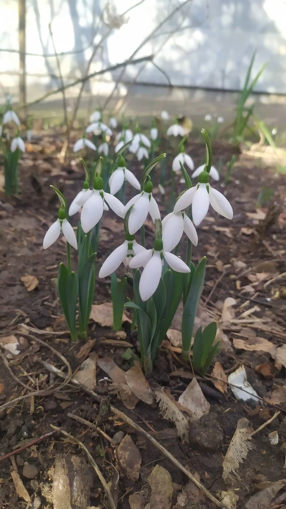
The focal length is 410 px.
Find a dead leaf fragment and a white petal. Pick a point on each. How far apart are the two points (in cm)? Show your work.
Dead leaf fragment: pixel (129, 458), depth ≈ 22.0 cm
White petal: pixel (150, 277), depth ≈ 18.7 cm
Offset across the image ≈ 10.0 cm
Depth offset = 22.0 − 18.7 = 3.3 cm
Total distance = √(offset across the image² + depth offset²) = √(10.0² + 3.3²) = 10.5 cm
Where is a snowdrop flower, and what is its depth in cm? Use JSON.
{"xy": [155, 267], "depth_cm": 18.8}
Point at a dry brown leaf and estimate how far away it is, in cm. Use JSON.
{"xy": [237, 450], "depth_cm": 22.8}
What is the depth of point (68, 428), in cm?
23.4
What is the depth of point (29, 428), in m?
0.23
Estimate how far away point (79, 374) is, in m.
0.26
